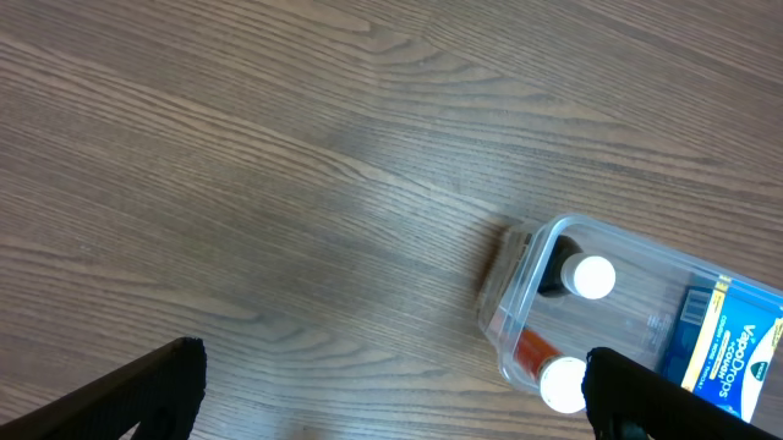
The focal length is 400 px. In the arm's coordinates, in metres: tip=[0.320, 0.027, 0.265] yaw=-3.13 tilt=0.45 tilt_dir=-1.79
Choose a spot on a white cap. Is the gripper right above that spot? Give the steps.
White cap: at (589, 275)
Going straight down, the gripper lands at: (359, 250)
Gap right in the picture ≈ 0.150 m
Gap up in the picture ≈ -0.006 m
Picture right, in the arm's axes = (cos(yaw), sin(yaw)) = (cos(-3.13), sin(-3.13)) = (-1.000, -0.012)
Picture up, in the arm's axes = (-sin(yaw), cos(yaw)) = (0.012, -1.000)
Move = gap right × picture right + gap up × picture up = 0.150 × (-1.000, -0.012) + (-0.006) × (0.012, -1.000) = (-0.150, 0.004) m
New position = tip + move = (0.320, 0.027) + (-0.150, 0.004) = (0.170, 0.031) m
Length of the move = √((-0.150)² + 0.004²) = 0.150 m
Lined up (within 0.02 m)? 0.150 ≥ 0.02, so no
